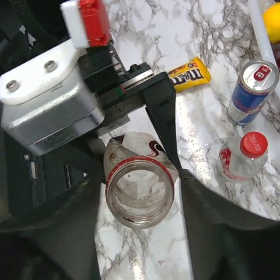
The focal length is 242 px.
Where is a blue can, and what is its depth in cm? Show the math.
Location: (251, 86)
Edge pixels: (235, 87), (267, 98)
Apparent size = √((267 - 235)² + (98 - 87)²) = 34 px
Physical size ≈ 4.6 cm
Distance = focal length × physical size / apparent size = 242 × 4.6 / 34 = 32.7 cm
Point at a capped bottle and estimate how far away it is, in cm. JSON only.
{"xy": [244, 155], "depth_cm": 30.1}
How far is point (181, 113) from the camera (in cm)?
47.3
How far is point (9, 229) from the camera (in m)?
0.063
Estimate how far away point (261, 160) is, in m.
0.303
